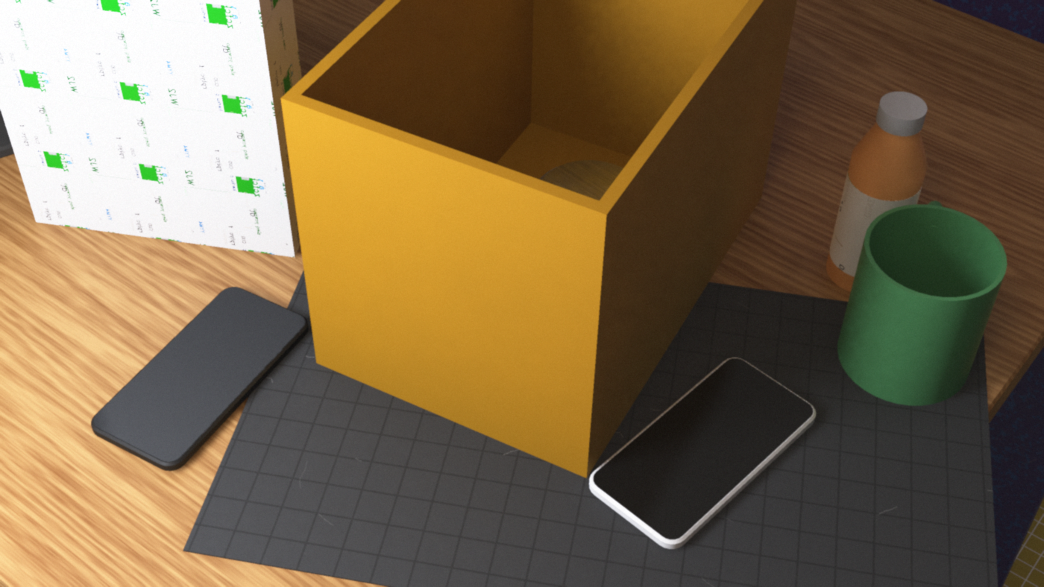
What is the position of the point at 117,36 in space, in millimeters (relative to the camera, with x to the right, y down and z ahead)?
(-257, -163, 894)

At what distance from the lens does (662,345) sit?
934 millimetres

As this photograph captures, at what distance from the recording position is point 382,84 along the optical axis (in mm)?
867

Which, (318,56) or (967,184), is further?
(318,56)

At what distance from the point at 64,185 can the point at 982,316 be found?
0.629 metres

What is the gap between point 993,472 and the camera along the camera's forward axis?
153.9cm

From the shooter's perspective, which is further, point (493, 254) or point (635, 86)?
point (635, 86)

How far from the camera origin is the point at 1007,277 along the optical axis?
100.5cm

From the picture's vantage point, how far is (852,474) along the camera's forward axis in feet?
2.880

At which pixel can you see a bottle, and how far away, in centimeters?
(878, 179), 91.9 centimeters

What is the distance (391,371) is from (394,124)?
15.8 centimetres

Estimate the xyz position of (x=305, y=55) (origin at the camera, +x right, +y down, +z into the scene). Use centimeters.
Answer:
(-18.2, -20.0, 118.1)

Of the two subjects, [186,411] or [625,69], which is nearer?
[186,411]

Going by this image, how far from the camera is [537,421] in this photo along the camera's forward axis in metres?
0.860

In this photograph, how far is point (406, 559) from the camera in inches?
32.66

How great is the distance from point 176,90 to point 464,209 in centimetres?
26.1

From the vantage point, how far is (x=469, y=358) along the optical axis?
2.795ft

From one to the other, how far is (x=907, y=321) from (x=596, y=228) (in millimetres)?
250
